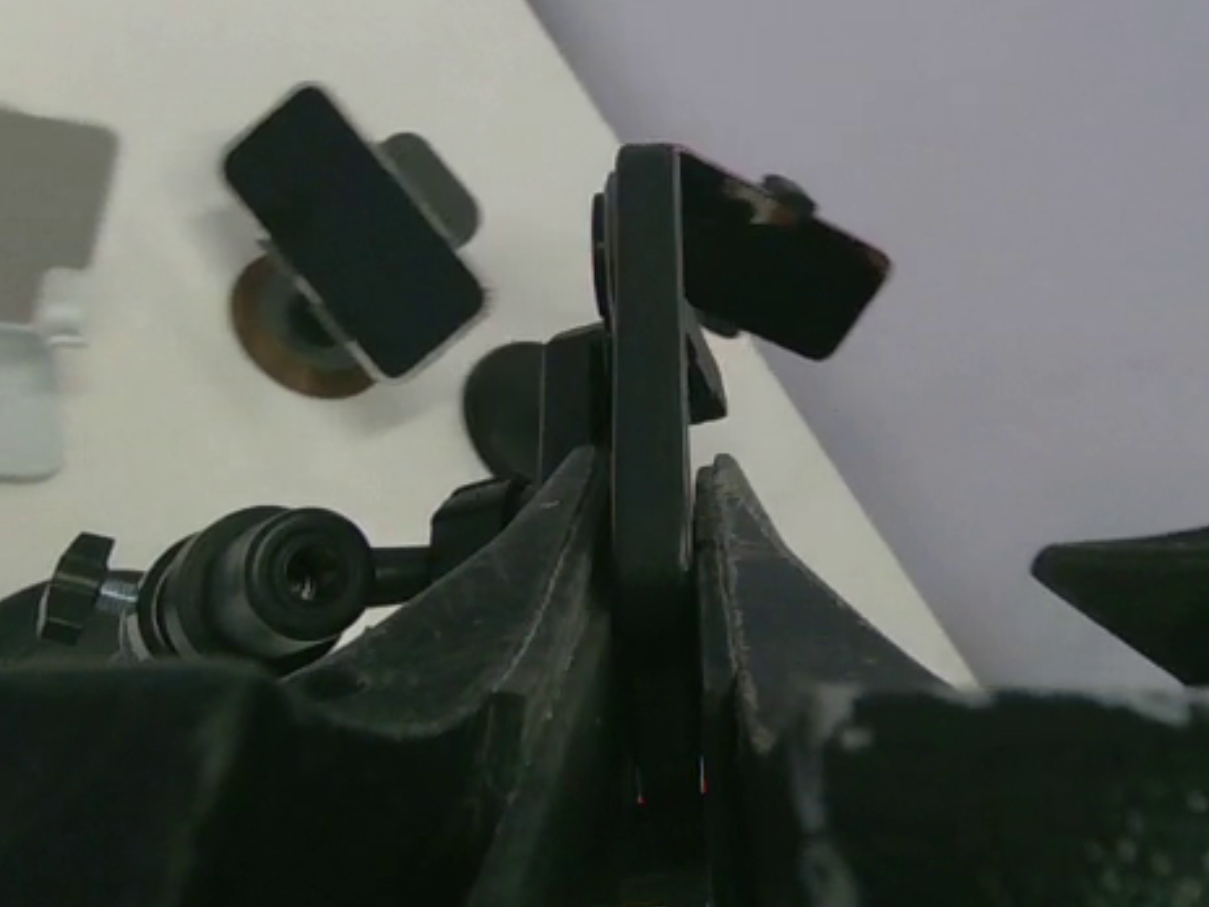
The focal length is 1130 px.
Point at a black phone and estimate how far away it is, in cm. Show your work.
Pixel: (360, 243)
Endpoints: (256, 126), (442, 347)
Span in the image = √((442 − 256)² + (347 − 126)²) = 289 px
Actual span ≈ 14.6 cm
Distance = focal length × actual span ÷ span in the image = 1130 × 14.6 ÷ 289 = 57.1 cm
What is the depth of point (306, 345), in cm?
60.8
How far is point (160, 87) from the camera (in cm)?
64.8
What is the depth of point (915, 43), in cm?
82.8
